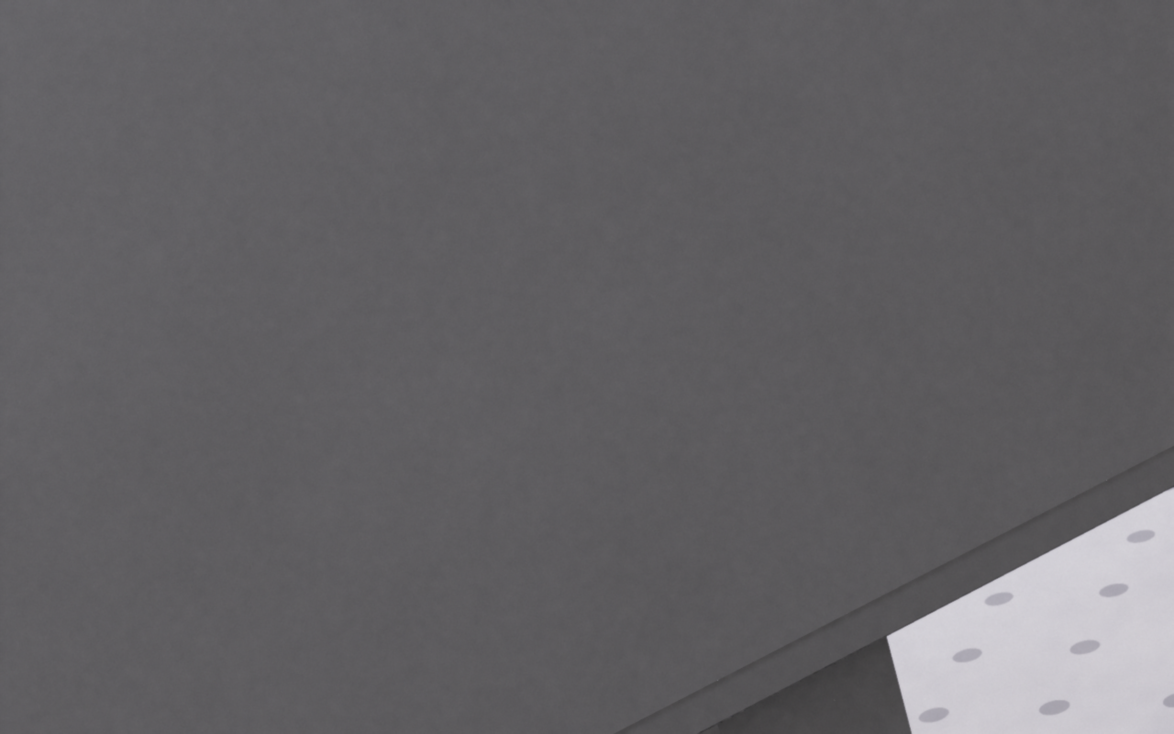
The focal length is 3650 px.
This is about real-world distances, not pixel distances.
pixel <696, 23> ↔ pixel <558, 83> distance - 0.041 m
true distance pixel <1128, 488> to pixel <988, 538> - 0.047 m
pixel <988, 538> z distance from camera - 0.962 m
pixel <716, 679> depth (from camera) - 0.926 m
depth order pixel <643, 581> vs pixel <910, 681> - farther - pixel <910, 681>
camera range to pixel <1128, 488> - 0.984 m
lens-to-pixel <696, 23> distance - 0.890 m
